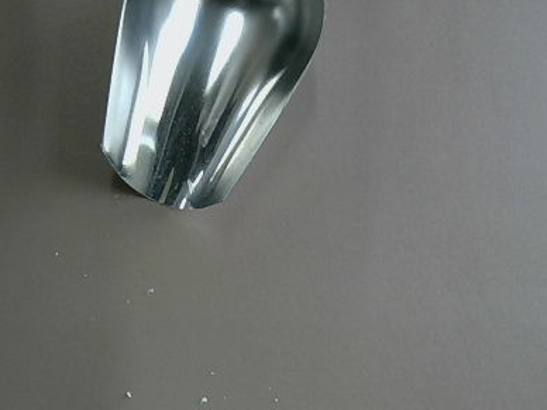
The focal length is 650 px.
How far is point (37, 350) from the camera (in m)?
0.339
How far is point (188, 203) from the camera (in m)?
0.331
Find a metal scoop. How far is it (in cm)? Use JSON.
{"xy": [207, 57], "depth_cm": 32.9}
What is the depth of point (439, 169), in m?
0.358
